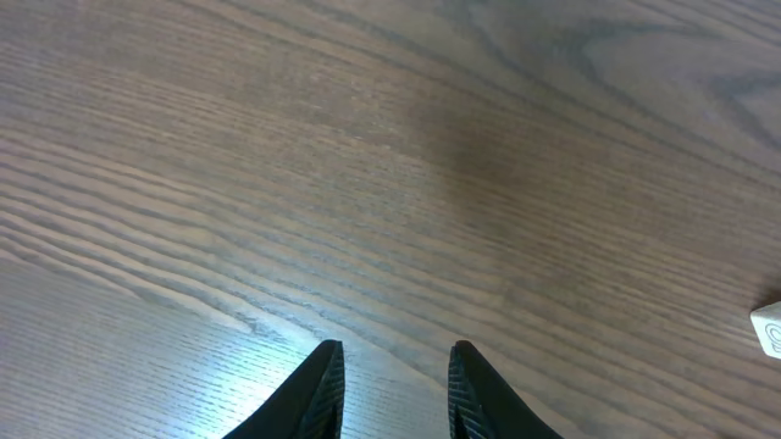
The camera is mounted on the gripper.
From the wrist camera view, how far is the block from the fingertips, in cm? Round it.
29
